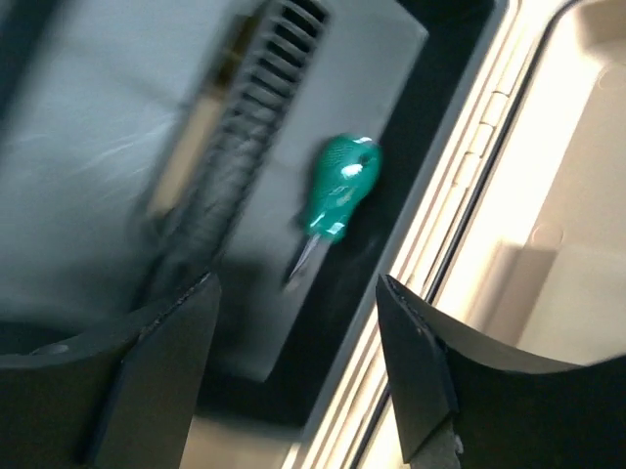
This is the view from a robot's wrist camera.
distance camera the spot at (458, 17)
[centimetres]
It's roughly 23.0 centimetres from the lens.
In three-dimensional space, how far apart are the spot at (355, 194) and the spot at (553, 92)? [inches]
I get 5.0 inches.
